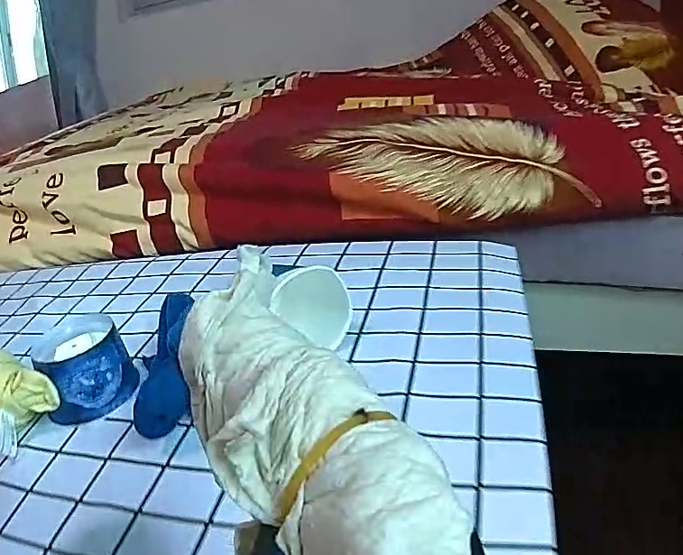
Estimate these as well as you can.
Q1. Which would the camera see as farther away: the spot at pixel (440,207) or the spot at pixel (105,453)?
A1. spot at pixel (440,207)

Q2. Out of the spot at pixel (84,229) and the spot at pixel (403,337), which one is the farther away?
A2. spot at pixel (84,229)

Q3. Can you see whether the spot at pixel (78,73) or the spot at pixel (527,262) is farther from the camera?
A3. spot at pixel (78,73)

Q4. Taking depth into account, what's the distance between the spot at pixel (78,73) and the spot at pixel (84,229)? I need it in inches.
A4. 66.8

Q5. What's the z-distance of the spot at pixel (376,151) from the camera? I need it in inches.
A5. 24.9

